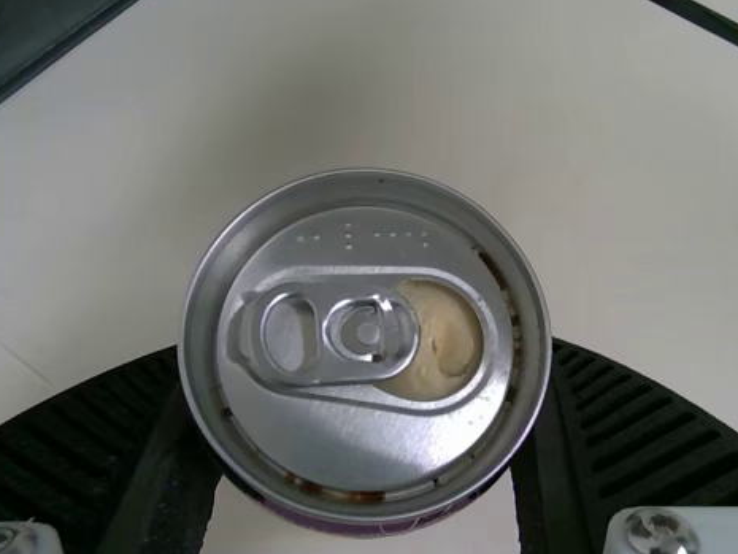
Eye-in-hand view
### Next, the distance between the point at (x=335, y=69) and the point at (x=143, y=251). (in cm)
Roughly 12.8 centimetres in a straight line.

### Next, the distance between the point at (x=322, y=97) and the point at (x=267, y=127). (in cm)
Roughly 3.1 centimetres in a straight line.

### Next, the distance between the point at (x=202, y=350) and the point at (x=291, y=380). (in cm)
Roughly 1.7 centimetres in a straight line.

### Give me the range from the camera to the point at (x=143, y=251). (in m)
0.264 metres from the camera.

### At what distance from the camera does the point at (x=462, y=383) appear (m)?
It's about 0.103 metres away.

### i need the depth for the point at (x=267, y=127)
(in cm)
Around 29.3 centimetres.

